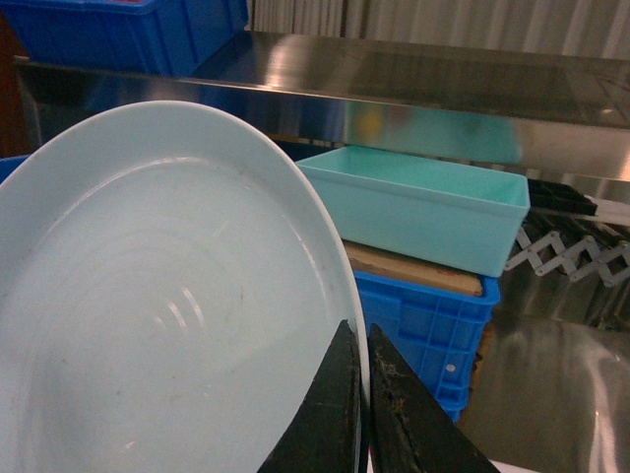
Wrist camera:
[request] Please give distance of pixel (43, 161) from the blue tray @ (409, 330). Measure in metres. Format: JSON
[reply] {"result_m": 0.435}
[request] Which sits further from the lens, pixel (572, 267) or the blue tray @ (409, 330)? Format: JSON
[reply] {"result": "pixel (572, 267)"}
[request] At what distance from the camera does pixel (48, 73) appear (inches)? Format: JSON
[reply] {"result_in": 31.7}
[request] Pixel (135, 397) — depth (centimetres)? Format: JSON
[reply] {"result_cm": 12.6}
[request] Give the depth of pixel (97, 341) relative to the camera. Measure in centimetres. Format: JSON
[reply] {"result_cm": 13.7}
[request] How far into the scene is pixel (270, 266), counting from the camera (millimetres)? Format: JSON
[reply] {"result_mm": 120}
